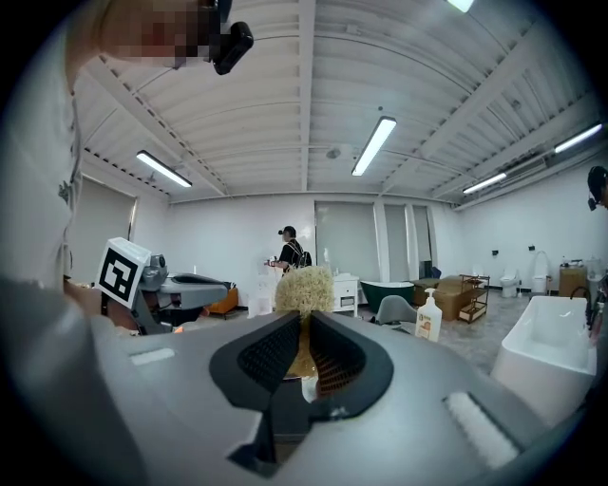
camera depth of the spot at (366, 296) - 266.1 cm
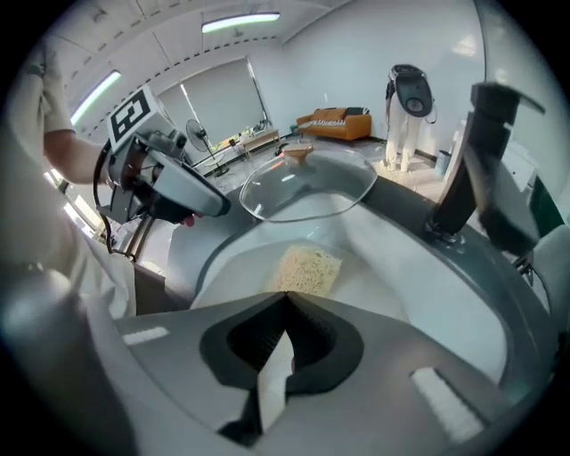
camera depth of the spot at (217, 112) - 258.4 cm
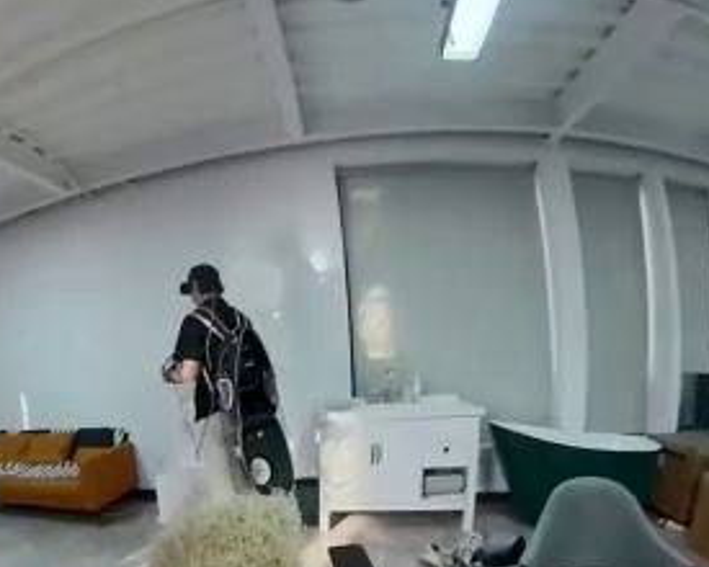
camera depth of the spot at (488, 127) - 284.5 cm
